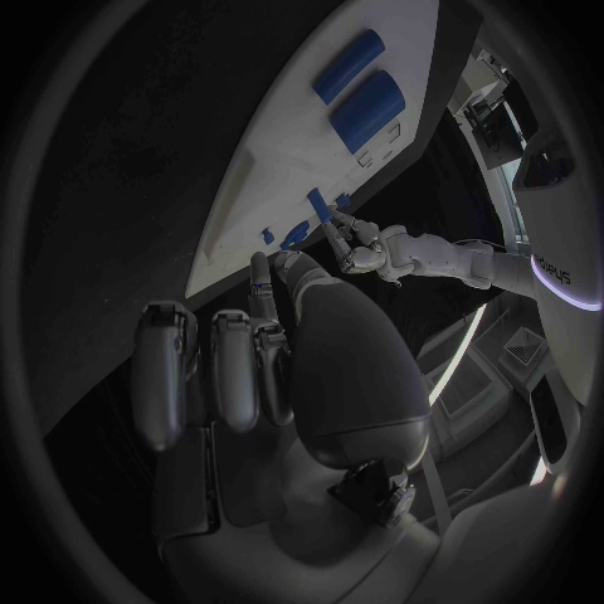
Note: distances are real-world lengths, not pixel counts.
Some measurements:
Measure the point at (238, 224) to the point at (291, 222), straight line. Answer: 13.6cm
Measure the point at (252, 159) to the point at (204, 261), straight line. Answer: 12.4cm
Measure the point at (389, 150) to the point at (189, 247), straight line. Answer: 33.9cm
Determine the additional camera distance of the point at (204, 261) over the point at (189, 247). Answer: 3.1cm
Depth to the point at (257, 154), please. Answer: 9.6cm
Compare the depth of the point at (238, 224) and the point at (389, 150). Which is farther? Answer: the point at (389, 150)
